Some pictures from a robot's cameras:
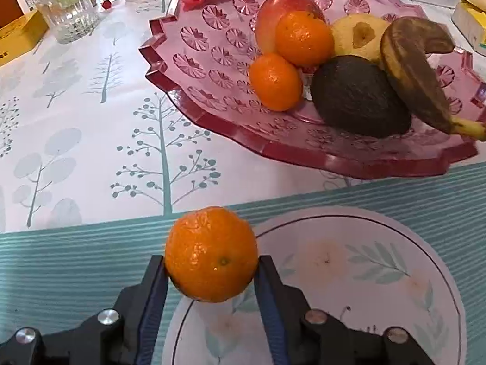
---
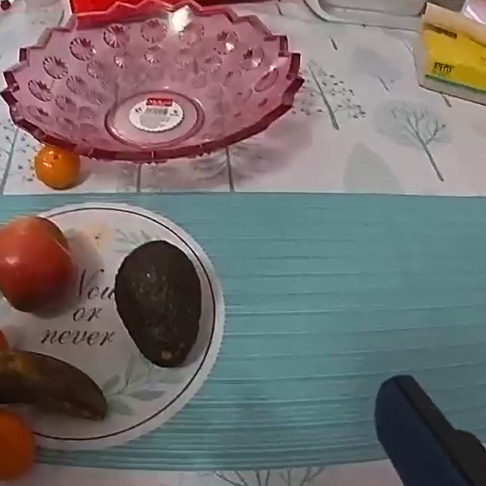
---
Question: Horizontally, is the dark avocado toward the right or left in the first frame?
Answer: right

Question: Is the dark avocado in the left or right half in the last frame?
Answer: left

